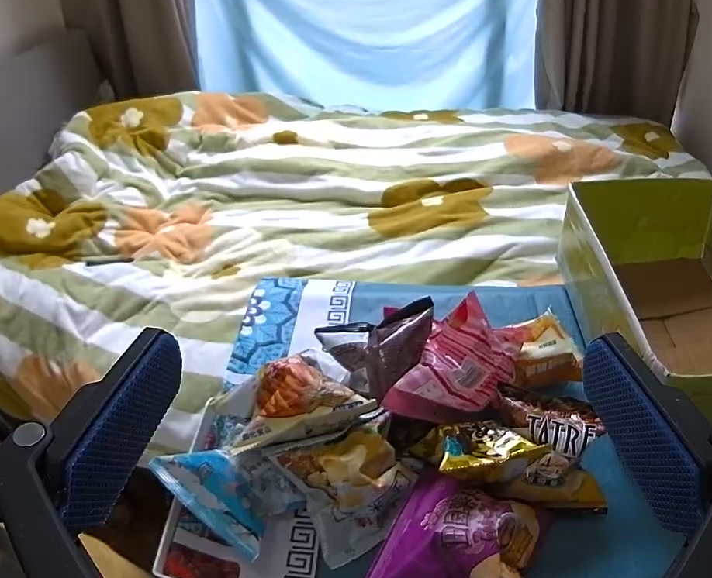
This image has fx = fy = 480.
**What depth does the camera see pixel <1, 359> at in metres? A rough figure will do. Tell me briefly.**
I'd estimate 0.77m.

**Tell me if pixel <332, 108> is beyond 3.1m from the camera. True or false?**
false

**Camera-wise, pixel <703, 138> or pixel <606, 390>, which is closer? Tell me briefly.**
It's pixel <606, 390>.

